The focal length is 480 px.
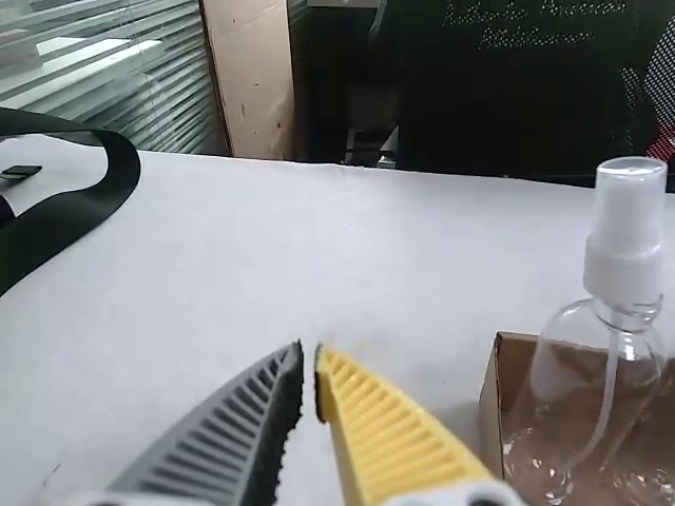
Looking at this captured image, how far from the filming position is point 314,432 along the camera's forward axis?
23.8cm

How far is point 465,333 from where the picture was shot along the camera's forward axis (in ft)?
0.915

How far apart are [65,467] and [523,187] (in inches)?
14.21

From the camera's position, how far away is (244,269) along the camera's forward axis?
0.315m

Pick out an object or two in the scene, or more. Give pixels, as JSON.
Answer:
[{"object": "capped bottle", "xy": [622, 242]}]

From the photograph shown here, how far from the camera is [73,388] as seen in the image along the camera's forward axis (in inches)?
9.69

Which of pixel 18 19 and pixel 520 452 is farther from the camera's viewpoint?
pixel 18 19

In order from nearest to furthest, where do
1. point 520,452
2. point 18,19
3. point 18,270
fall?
1. point 520,452
2. point 18,270
3. point 18,19

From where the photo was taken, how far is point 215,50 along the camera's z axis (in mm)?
909

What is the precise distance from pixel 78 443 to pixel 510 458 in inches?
7.74

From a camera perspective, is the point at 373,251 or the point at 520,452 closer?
the point at 520,452

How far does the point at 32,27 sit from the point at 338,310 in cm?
57.6

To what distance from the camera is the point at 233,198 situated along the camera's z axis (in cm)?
36.9

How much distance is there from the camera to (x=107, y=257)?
0.317 meters

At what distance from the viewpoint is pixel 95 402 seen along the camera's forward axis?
241 mm

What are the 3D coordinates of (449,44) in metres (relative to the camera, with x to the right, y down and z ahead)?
(0.116, -0.197, 0.465)

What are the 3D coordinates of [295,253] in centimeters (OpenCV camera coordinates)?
(-2.4, 0.4, 32.5)

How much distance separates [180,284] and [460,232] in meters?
0.198
